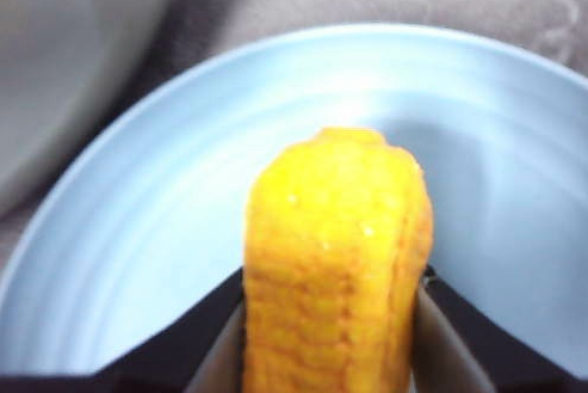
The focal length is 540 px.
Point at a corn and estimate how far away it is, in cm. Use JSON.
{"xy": [338, 247], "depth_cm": 9.7}
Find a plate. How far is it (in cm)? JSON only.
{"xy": [570, 203], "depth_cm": 13.5}
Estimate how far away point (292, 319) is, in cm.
9.9
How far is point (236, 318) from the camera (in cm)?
10.4
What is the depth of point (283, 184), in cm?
10.3
